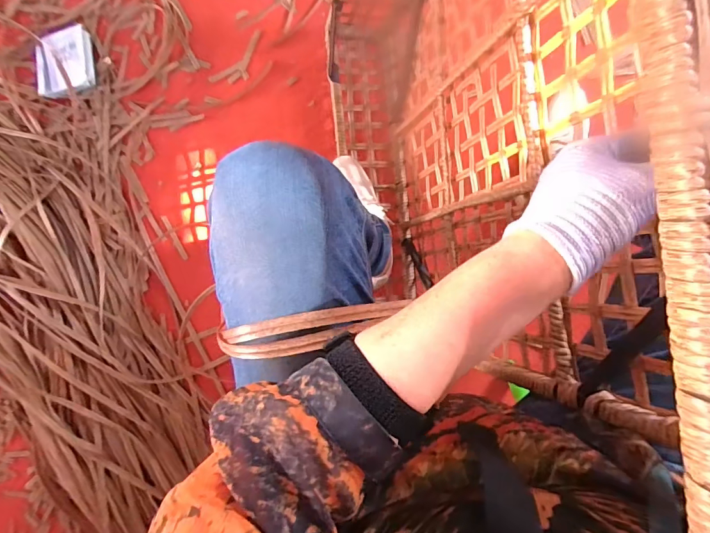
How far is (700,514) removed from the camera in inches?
6.53

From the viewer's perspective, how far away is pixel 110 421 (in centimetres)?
87.3

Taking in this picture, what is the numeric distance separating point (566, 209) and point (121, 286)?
91.6 centimetres

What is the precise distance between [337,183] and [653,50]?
0.210 meters

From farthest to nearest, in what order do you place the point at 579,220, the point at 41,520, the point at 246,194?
1. the point at 41,520
2. the point at 246,194
3. the point at 579,220

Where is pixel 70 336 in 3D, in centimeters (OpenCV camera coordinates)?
(-62.8, 15.5, 87.1)

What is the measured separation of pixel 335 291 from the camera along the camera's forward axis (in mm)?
308

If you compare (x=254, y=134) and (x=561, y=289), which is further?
(x=254, y=134)

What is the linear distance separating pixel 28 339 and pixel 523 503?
1.086 metres

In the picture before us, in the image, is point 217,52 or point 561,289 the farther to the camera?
point 217,52

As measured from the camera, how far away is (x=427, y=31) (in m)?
0.662

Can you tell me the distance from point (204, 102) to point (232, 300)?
0.717 meters

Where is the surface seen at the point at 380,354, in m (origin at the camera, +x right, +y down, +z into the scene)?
(0.015, 0.051, 0.230)

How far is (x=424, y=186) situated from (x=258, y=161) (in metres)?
0.494

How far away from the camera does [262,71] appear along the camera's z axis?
84.4 centimetres

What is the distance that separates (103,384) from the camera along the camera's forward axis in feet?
2.886

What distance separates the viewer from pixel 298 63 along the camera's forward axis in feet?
2.733

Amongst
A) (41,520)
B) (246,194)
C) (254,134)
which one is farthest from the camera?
(41,520)

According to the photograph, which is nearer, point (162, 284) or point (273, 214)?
point (273, 214)

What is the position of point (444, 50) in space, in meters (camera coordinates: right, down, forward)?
(0.140, -0.336, 0.616)

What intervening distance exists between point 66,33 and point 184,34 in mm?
260

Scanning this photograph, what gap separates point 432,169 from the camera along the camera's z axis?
2.274 feet

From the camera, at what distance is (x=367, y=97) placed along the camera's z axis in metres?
0.829
